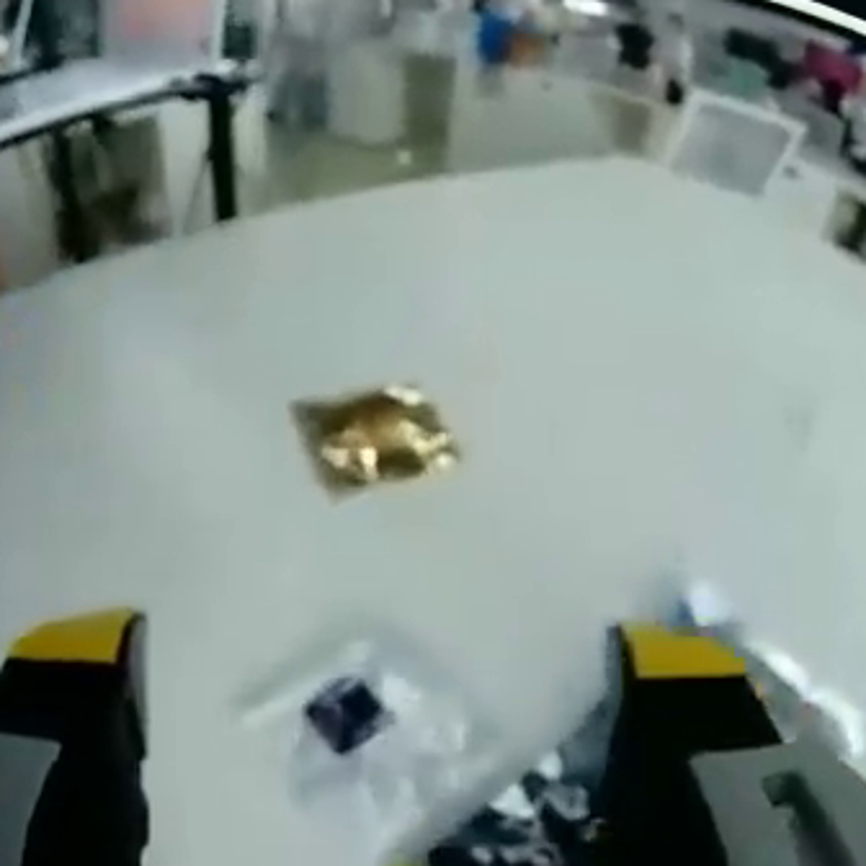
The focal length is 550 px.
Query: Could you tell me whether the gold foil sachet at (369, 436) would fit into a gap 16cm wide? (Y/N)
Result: Y.
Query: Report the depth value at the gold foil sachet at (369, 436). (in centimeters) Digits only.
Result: 25.2
